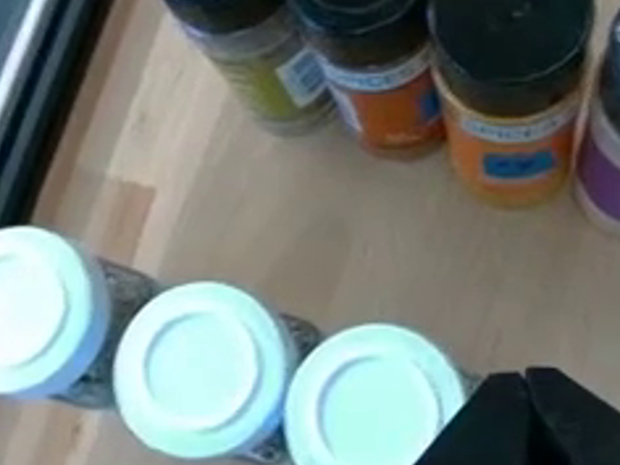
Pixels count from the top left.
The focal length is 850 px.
Input: Sweeping the white lid near (374, 398) away from the white-lidded jar near (211, 353) means moving it which way in the image, right or left?
Output: Right
Input: When swapping the white lid near (374, 398) and the white-lidded jar near (211, 353), which object travels toward the left of the frame: the white-lidded jar near (211, 353) or the white lid near (374, 398)?
Output: The white lid
